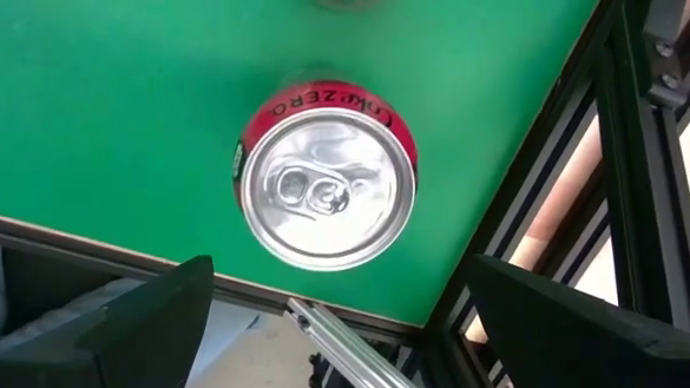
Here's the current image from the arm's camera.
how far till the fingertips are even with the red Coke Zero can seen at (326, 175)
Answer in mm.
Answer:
21
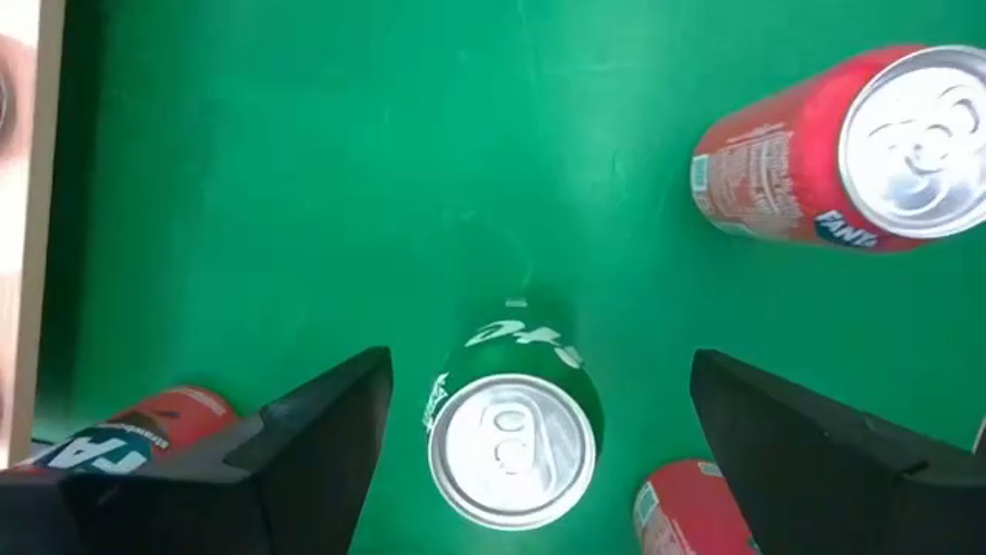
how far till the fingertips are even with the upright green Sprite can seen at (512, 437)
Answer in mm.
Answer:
35
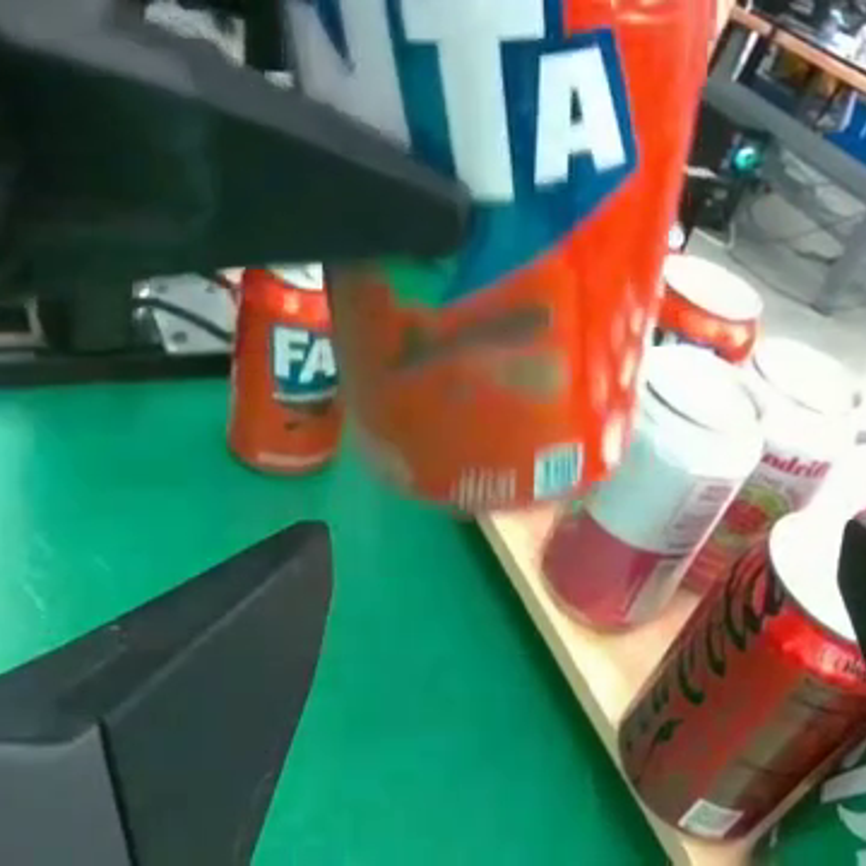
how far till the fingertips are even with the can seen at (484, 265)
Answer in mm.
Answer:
18
